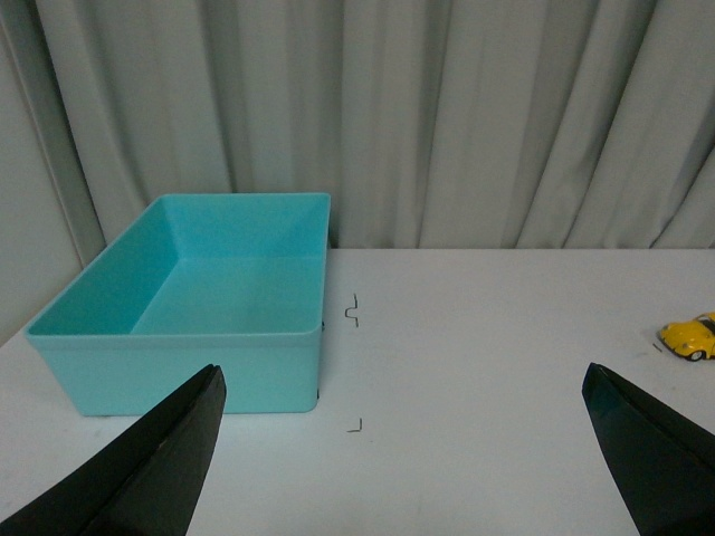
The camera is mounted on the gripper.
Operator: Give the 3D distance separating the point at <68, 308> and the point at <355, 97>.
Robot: 15.3 in.
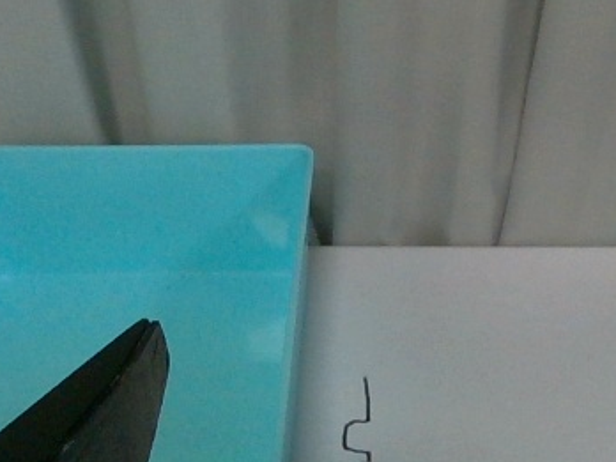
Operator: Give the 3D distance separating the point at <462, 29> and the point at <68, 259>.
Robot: 12.3 in.
